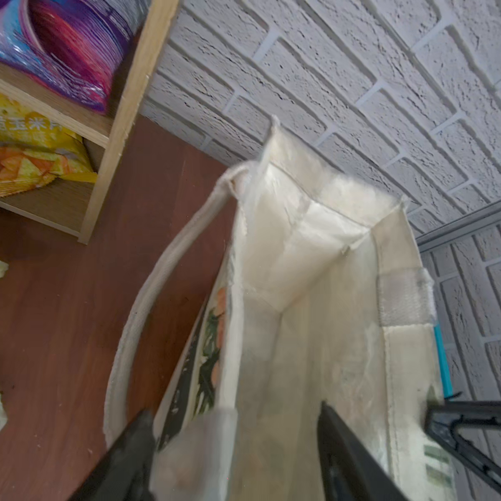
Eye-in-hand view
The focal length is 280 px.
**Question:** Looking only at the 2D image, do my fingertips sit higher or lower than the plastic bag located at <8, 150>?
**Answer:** lower

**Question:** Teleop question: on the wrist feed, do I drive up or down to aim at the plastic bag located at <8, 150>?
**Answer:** up

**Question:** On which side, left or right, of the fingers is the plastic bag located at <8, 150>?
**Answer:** left

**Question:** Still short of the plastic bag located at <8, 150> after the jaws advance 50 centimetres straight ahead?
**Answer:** no

